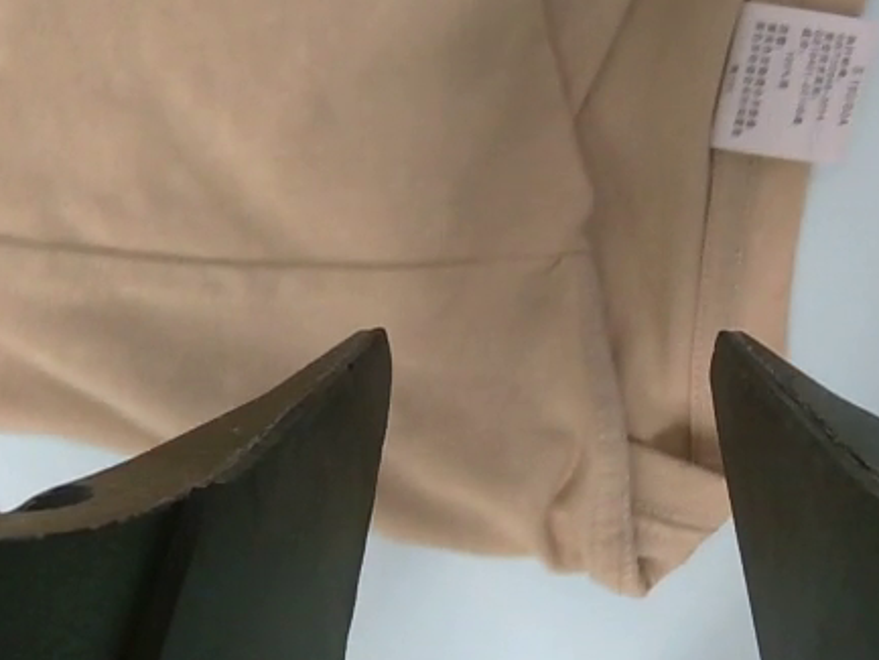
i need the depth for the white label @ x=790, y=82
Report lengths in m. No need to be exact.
0.18m

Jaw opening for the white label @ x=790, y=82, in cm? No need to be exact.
3cm

